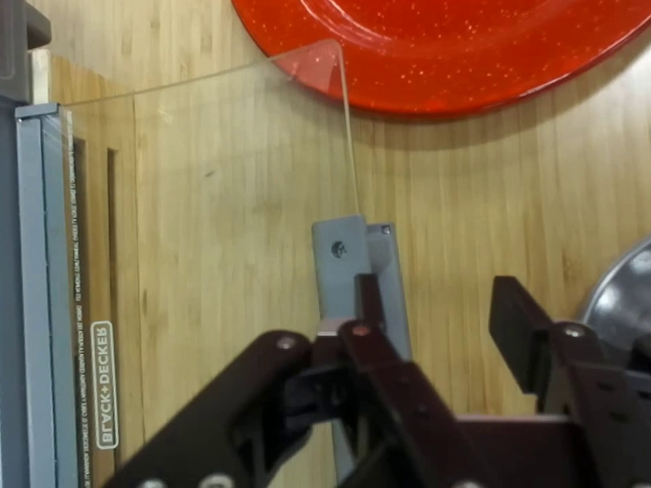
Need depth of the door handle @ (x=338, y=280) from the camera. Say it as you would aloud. twenty-one centimetres
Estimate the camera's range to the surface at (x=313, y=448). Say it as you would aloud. twenty-eight centimetres
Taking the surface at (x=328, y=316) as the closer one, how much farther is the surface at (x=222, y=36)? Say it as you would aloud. eleven centimetres
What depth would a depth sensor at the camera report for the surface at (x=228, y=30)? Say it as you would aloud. thirty-two centimetres
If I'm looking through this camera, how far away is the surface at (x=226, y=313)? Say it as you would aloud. thirty centimetres
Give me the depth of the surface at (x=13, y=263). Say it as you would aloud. twenty-five centimetres
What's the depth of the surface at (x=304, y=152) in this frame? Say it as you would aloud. twenty-nine centimetres
